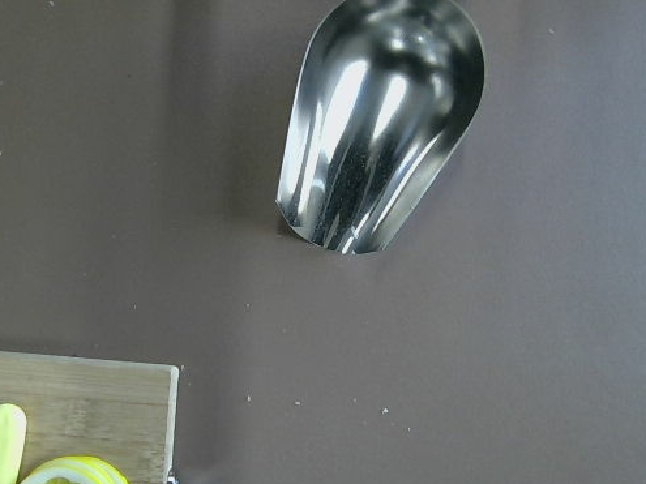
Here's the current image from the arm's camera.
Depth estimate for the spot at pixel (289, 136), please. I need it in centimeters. Around 33.4 cm
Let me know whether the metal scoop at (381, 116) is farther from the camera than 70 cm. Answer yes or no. No
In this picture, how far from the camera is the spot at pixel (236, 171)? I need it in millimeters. Around 361 mm
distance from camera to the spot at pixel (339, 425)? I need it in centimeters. Around 35.5 cm
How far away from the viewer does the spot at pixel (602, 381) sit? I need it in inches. Around 14.2 in
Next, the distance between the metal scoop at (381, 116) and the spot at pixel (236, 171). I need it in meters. Around 0.091 m
